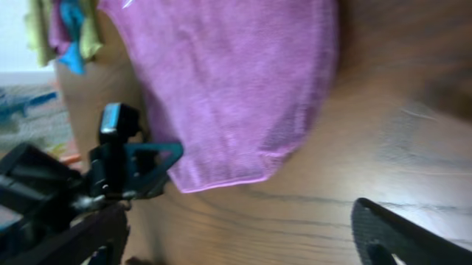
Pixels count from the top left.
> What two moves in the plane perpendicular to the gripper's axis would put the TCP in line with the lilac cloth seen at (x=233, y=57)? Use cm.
left by 0.1, then up by 4.3
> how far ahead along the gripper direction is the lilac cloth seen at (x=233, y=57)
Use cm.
14.6
